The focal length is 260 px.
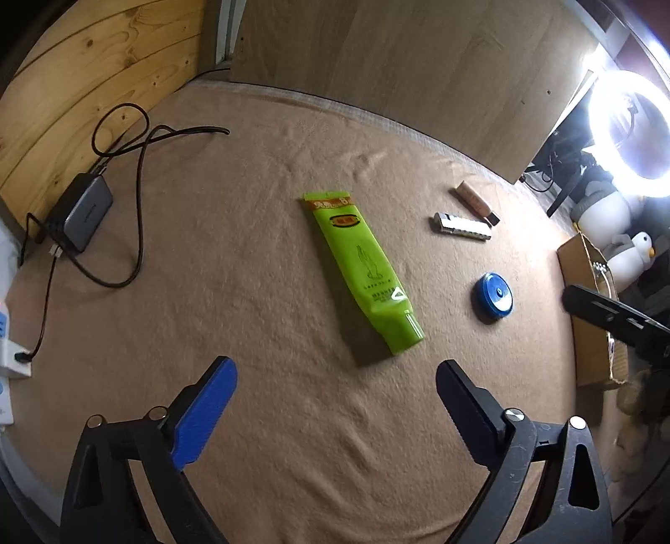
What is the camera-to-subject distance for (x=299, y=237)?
210 mm

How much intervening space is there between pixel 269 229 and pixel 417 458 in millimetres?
219

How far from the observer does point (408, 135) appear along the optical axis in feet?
1.132

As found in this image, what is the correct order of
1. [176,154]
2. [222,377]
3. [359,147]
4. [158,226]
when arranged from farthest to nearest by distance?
[359,147] > [176,154] > [158,226] > [222,377]

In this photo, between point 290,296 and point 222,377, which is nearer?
point 222,377

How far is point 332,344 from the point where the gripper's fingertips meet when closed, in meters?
0.050

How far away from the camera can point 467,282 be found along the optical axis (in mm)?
240

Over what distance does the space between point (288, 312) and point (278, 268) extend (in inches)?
1.41

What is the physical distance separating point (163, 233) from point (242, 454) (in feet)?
0.591

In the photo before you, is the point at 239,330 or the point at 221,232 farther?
the point at 221,232

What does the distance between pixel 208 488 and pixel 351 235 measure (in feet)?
0.725

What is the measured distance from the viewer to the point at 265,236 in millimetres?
202

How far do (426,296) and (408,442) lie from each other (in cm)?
12.4

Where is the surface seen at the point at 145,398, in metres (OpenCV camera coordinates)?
(-0.130, 0.076, 0.127)

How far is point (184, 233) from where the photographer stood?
0.603 feet

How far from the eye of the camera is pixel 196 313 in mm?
162

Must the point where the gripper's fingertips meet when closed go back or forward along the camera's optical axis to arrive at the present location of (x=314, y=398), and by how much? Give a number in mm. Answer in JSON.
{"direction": "forward", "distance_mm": 31}

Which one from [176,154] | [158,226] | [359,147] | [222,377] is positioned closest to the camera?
[222,377]

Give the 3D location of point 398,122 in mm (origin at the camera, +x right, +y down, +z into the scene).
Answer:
(102, -269, 356)

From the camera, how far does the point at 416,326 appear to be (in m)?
0.175

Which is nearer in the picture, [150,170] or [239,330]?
[239,330]

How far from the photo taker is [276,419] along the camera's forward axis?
149mm

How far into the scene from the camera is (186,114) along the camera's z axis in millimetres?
246

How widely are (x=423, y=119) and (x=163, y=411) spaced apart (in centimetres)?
46.5

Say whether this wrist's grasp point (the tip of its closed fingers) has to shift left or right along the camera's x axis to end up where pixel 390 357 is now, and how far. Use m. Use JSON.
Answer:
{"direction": "right", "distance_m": 0.041}

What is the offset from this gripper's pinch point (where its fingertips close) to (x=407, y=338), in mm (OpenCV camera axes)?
(49, 1, 38)

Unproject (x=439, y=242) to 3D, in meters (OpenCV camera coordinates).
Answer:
(0.107, -0.046, 0.252)
